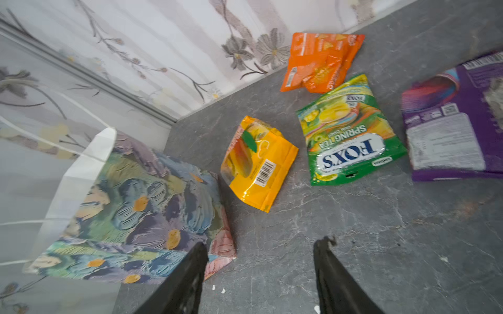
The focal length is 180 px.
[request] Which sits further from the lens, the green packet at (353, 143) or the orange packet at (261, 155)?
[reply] The orange packet.
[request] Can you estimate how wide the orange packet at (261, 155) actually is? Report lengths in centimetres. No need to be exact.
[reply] Approx. 13 cm.
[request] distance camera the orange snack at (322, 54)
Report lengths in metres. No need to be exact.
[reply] Approx. 0.36 m.
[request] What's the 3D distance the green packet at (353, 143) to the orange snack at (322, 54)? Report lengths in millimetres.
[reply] Approx. 192 mm.
